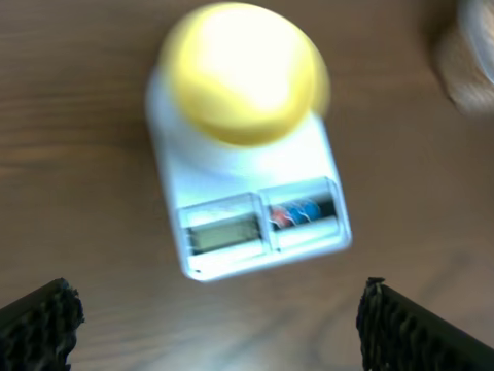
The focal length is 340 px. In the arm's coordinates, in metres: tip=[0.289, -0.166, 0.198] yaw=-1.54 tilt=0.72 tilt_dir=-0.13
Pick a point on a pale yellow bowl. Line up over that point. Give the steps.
Pale yellow bowl: pixel (243, 63)
Where the gripper would land: (186, 283)
Offset right in the image ≈ 0.040 m
Offset up in the image ≈ 0.187 m
Image right, in the arm's axes = (cos(yaw), sin(yaw)) = (cos(-1.54), sin(-1.54)) = (0.031, -1.000)
Image up, in the arm's axes = (-sin(yaw), cos(yaw)) = (1.000, 0.031)
Move = offset right · image right + offset up · image up = 0.040 · (0.031, -1.000) + 0.187 · (1.000, 0.031) = (0.188, -0.034) m
Target = tip + move = (0.289, -0.166) + (0.188, -0.034) = (0.477, -0.200) m
Distance to move = √(0.188² + (-0.034)²) = 0.191 m
Already lined up (within 0.02 m)? 0.191 ≥ 0.02, so no
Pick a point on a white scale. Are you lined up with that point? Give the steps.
White scale: pixel (256, 200)
Where the gripper would land: (186, 283)
Offset right in the image ≈ 0.057 m
Offset up in the image ≈ 0.071 m
Image right, in the arm's axes = (cos(yaw), sin(yaw)) = (cos(-1.54), sin(-1.54)) = (0.031, -1.000)
Image up, in the arm's axes = (-sin(yaw), cos(yaw)) = (1.000, 0.031)
Move = offset right · image right + offset up · image up = 0.057 · (0.031, -1.000) + 0.071 · (1.000, 0.031) = (0.073, -0.055) m
Target = tip + move = (0.289, -0.166) + (0.073, -0.055) = (0.362, -0.221) m
Distance to move = √(0.073² + (-0.055)²) = 0.091 m
Lined up (within 0.02 m)? 0.091 ≥ 0.02, so no
